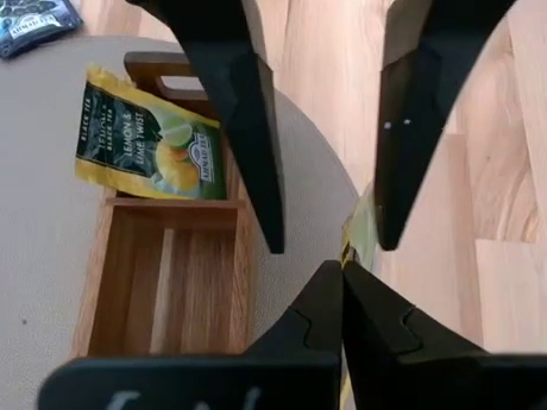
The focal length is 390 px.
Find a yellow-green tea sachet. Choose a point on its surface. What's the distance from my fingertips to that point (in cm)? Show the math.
Where the fingertips would meet: at (342, 281), depth ≈ 11.0 cm
Yellow-green tea sachet: at (149, 151), depth ≈ 20.4 cm
Forward = object depth - fingertip depth = 20.4 - 11.0 = 9.4 cm
Right of the fingertips ≈ -9.4 cm
Down from the fingertips ≈ -5.2 cm
Distance = sqrt(forward^2 + right^2 + down^2) = sqrt(9.4^2 + (-9.4)^2 + (-5.2)^2) = 14.3 cm
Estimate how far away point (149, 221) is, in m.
0.216
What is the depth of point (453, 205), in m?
0.260
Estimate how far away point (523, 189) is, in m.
0.267
